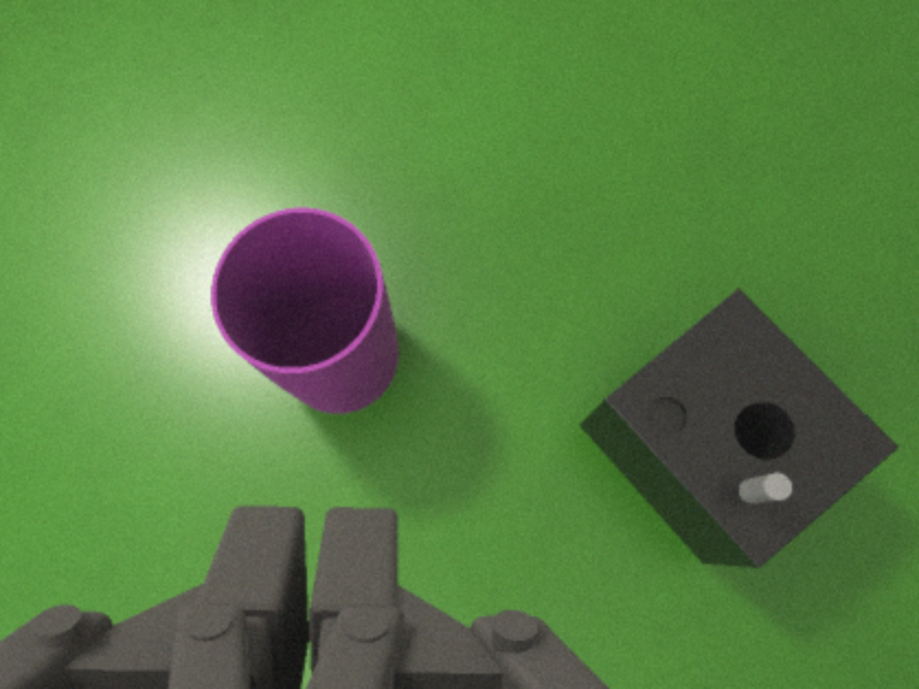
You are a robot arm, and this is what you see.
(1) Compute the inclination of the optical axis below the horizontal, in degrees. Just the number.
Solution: 74
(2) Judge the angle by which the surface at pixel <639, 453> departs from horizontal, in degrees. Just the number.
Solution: 89
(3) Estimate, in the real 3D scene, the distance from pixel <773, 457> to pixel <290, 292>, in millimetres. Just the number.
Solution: 211
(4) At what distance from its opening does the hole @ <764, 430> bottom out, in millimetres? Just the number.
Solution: 32
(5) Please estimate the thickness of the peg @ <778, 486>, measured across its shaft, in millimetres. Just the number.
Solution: 9
